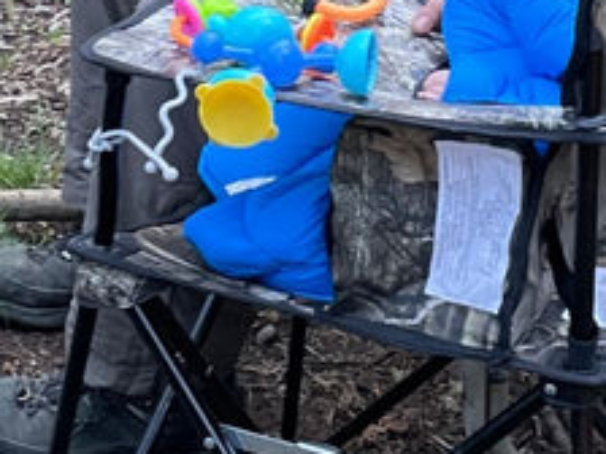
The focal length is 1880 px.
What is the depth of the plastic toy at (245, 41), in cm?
189.9
